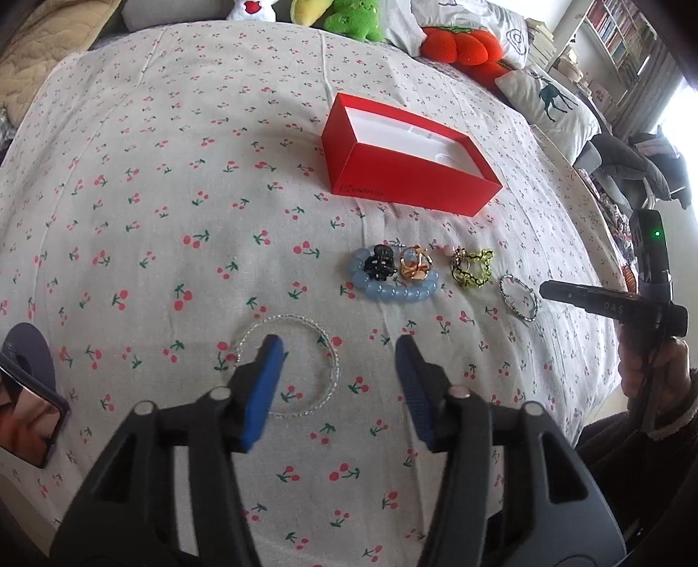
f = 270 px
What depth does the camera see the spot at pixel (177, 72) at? Roughly 248 millimeters.
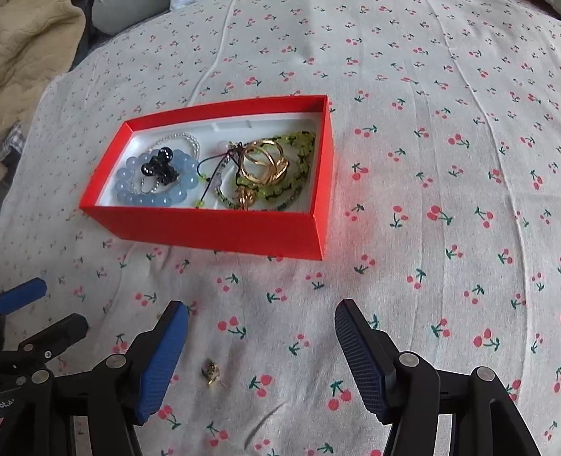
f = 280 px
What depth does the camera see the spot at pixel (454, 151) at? Roughly 185 millimeters.
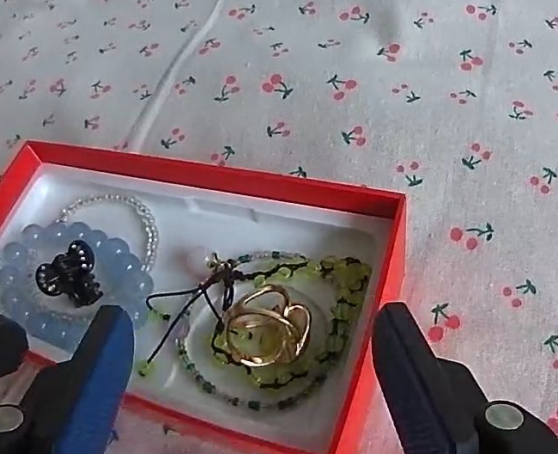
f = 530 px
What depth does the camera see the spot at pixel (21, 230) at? Roughly 222 millimeters.
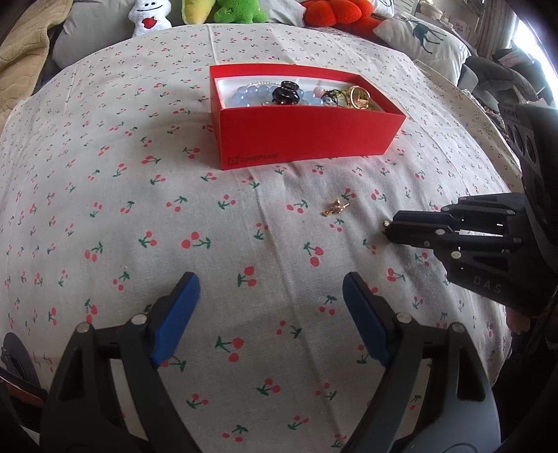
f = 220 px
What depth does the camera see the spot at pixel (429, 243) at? Roughly 118 millimeters.
